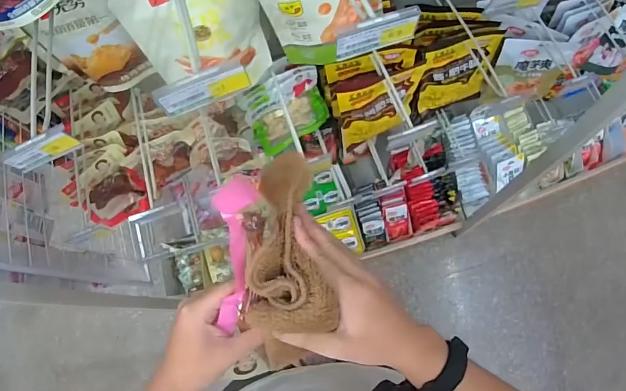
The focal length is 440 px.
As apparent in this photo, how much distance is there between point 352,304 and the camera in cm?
36.7

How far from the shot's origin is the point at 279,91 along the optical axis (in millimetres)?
749

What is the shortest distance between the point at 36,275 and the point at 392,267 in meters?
1.166

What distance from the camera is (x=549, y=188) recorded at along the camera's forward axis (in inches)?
55.99

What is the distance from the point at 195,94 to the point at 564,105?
1.454 meters

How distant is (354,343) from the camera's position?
36.1 cm

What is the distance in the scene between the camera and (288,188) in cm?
39.7

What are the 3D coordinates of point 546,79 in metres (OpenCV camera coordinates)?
(0.535, -0.253, 0.871)

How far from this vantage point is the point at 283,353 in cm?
38.0

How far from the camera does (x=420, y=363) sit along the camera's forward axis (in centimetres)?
36.3

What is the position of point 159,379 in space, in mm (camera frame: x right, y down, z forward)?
(-139, 175, 371)

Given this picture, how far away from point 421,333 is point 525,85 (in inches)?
28.66

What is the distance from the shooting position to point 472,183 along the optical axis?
4.249ft

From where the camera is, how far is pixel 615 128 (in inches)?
53.17

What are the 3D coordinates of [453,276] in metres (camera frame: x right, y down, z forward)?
(0.512, 0.288, 1.519)
